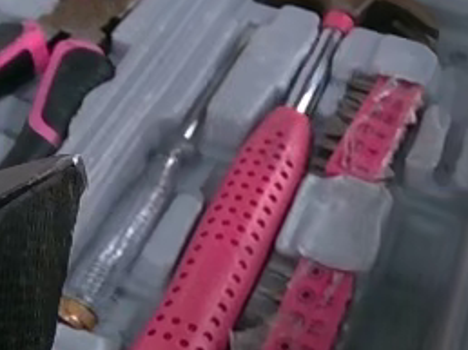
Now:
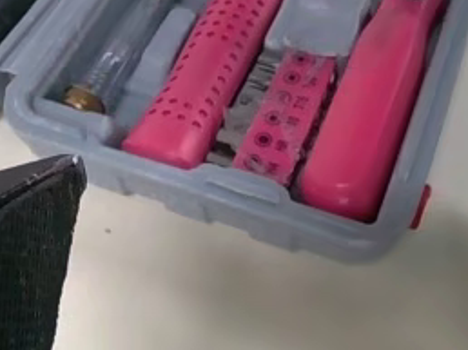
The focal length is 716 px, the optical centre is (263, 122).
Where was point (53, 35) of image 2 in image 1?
hidden
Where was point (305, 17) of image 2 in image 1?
[322, 218]
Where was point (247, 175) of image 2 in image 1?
out of view
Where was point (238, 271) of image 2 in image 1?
out of view
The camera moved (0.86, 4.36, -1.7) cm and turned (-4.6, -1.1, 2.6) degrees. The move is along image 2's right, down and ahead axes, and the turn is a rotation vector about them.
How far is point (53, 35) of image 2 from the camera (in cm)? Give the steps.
In image 1: hidden, so can't triangulate
Depth by eye ~ 21.8 cm
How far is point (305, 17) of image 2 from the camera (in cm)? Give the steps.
In image 1: (322, 218)
Lens distortion: small
Corrected for the turn = (322, 218) rotated by (4.6, 1.1, -2.6) degrees = (338, 157)
Disparity in y = 157 - 17 = 140 px
Pixels from centre = 157 - 122 = 35 px
Depth = (focal length * move down - pixels from centre * move ahead) / disparity = (716 * 4.36 - 35 * (-1.7)) / 140 = (3121.76 - (-59.5)) / 140 = 3181.26 / 140 = 22.7 cm
